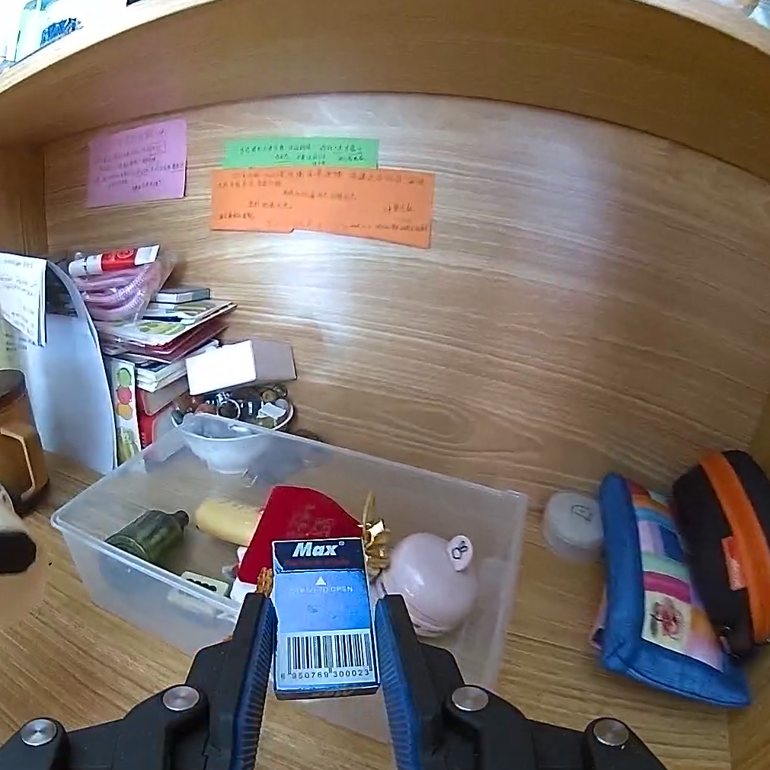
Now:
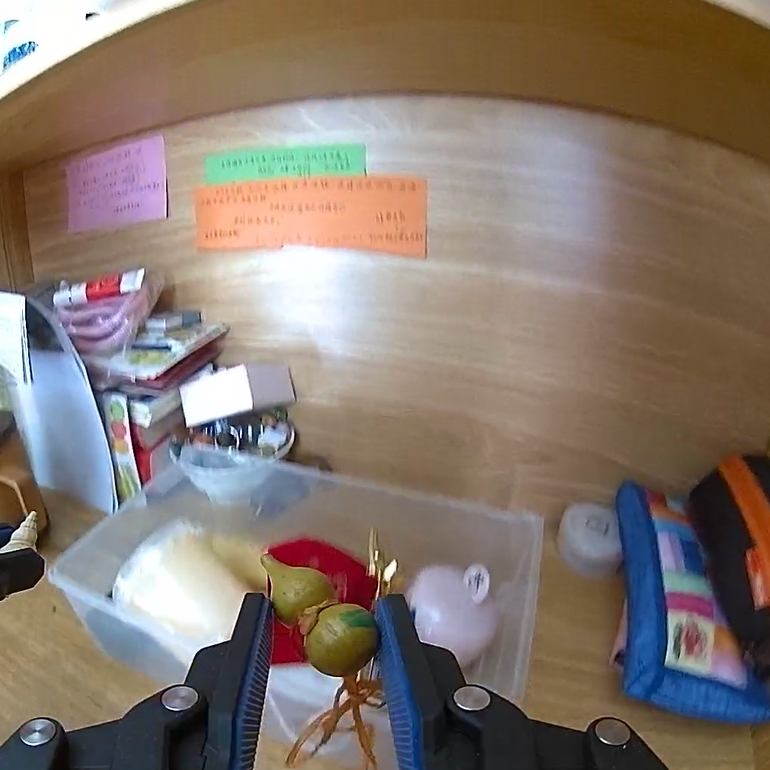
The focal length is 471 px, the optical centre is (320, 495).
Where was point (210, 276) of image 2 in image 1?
[222, 255]
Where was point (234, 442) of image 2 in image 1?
[234, 413]
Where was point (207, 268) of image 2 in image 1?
[219, 247]
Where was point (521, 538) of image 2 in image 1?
[505, 515]
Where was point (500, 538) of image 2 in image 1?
[485, 513]
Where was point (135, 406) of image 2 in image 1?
[142, 372]
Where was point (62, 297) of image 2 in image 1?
[78, 266]
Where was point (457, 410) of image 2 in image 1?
[450, 395]
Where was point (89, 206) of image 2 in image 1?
[108, 182]
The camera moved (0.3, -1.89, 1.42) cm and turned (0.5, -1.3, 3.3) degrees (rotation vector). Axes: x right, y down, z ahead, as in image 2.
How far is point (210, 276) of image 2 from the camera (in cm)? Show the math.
Match in image 1: (222, 255)
Lens distortion: too large to triangulate
Depth: about 38.7 cm
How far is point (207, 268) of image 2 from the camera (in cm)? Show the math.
Match in image 1: (219, 247)
Lens distortion: too large to triangulate
Depth: about 38.4 cm
